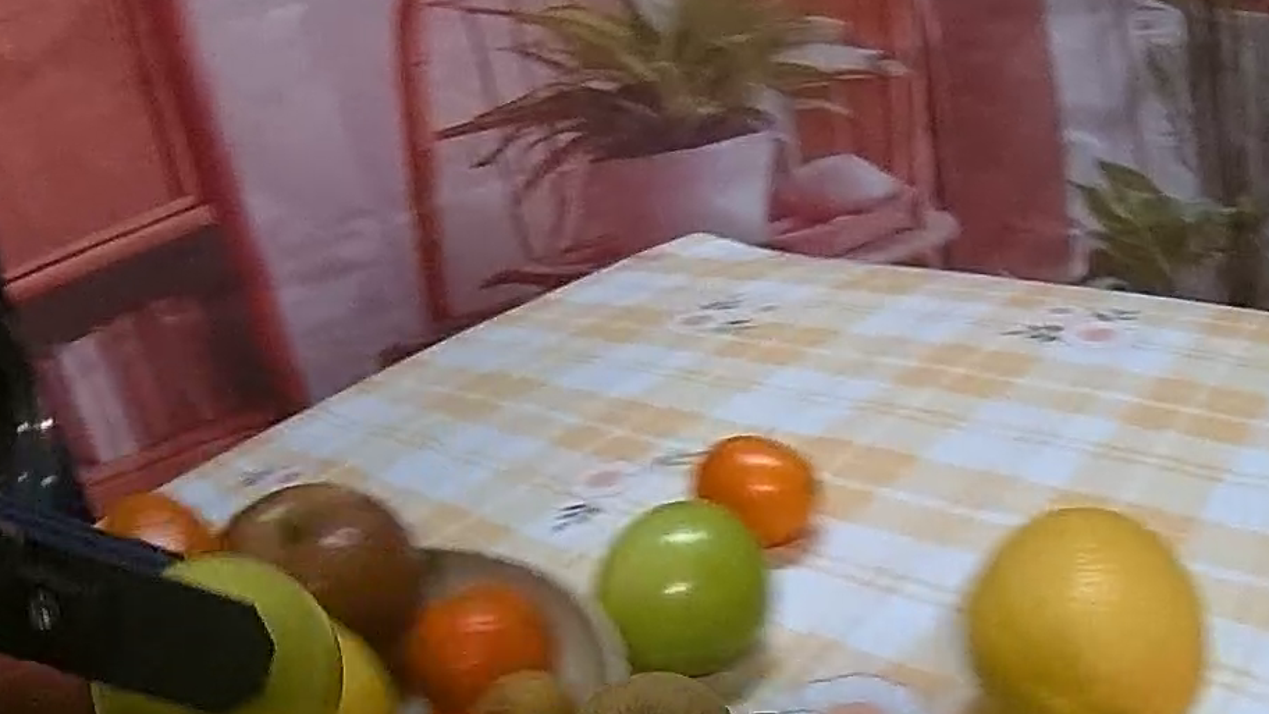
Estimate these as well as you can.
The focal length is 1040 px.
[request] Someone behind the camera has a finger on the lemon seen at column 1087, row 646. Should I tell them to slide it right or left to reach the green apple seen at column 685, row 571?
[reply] left
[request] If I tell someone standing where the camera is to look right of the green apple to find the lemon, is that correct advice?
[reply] yes
